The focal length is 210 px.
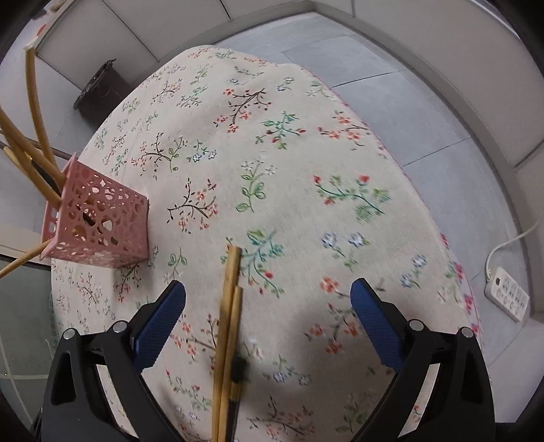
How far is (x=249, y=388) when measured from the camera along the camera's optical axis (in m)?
0.125

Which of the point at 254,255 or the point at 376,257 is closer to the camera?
the point at 376,257

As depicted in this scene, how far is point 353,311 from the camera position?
0.121 m

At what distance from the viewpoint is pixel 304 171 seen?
152 mm

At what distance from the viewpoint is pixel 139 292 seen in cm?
17.4

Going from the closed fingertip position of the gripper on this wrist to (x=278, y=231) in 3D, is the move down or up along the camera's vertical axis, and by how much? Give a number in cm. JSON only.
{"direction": "up", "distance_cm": 3.2}

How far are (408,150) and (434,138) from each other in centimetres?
10.4

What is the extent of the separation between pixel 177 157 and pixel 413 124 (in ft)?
1.745

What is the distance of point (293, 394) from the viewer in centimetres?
11.6

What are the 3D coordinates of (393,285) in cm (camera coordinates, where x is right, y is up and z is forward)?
(8.2, -4.0, 11.5)

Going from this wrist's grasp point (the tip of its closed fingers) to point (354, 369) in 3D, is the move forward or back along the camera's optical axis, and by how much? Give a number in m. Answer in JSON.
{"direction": "back", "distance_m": 0.020}

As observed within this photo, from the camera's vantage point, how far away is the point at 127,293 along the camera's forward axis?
0.180 metres

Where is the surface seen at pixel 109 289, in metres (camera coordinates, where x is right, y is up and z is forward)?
(-0.191, -0.078, 0.190)

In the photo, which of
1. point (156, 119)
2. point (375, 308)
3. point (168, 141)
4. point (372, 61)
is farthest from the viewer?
point (372, 61)

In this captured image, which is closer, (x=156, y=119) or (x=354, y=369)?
(x=354, y=369)

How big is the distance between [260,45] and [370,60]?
1.456 ft

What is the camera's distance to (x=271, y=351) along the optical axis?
0.422 feet

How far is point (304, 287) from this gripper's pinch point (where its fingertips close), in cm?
2.4

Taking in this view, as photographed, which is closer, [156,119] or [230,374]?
[230,374]

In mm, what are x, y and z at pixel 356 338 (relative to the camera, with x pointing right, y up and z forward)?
(59, -75, 116)

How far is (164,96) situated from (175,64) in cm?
8.2

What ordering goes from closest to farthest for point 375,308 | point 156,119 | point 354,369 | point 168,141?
point 375,308, point 354,369, point 168,141, point 156,119

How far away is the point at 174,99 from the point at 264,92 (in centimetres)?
12.9

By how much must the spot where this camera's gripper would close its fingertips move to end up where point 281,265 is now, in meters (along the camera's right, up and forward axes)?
(0.008, 0.009, 0.013)

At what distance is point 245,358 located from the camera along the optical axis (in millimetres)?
132

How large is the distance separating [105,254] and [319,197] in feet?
0.604

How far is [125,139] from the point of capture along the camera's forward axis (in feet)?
0.767
